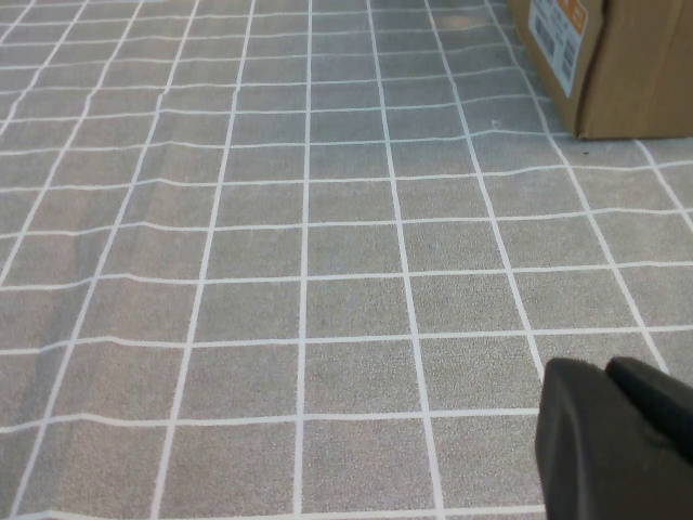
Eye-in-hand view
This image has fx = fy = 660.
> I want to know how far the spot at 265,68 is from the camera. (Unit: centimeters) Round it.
about 47 cm
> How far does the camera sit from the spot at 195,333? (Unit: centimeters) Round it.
about 29 cm
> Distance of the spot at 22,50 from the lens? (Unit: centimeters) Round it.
about 50 cm
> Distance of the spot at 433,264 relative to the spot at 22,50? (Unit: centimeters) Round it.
about 38 cm
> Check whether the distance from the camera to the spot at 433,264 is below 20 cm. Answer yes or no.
no
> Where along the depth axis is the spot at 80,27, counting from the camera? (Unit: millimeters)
about 526 mm
